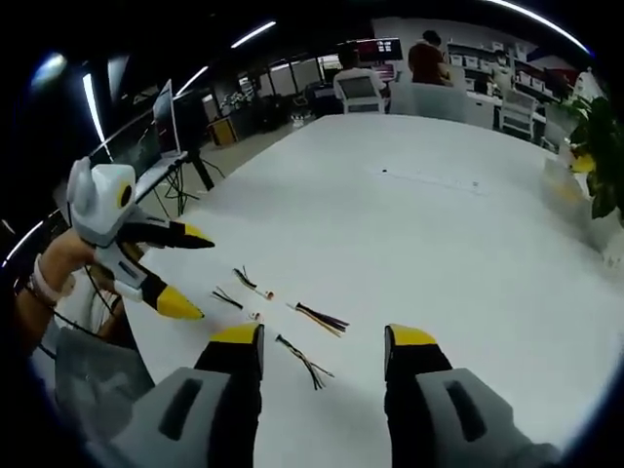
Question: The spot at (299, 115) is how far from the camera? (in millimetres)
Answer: 3868 millimetres

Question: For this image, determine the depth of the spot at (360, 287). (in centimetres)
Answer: 24.6 centimetres

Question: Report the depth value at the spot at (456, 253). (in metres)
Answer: 0.243 metres

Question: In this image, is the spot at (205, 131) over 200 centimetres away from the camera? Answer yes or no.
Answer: yes

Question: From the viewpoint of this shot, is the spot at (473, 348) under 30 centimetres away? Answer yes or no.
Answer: yes

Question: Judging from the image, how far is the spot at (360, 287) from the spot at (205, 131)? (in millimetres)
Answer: 5097 millimetres

